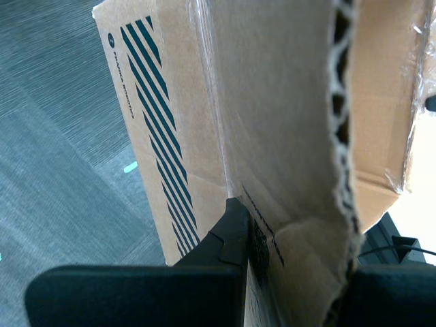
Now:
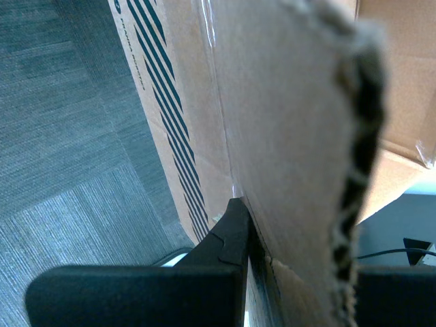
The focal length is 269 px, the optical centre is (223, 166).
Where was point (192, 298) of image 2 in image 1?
on the gripper
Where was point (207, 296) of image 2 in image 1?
on the gripper
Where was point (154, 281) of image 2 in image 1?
on the gripper
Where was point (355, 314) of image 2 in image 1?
on the gripper
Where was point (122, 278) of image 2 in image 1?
on the gripper
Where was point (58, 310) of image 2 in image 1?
on the gripper
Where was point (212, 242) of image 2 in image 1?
on the gripper
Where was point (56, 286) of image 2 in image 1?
on the gripper
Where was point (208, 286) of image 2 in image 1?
on the gripper
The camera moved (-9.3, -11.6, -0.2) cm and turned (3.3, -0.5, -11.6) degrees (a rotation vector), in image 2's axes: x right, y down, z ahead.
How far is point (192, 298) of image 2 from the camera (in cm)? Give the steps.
In image 1: it moves with the camera, so can't triangulate
Depth ≈ 3.5 cm
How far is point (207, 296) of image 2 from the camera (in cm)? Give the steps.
In image 1: it moves with the camera, so can't triangulate
Depth ≈ 3.4 cm
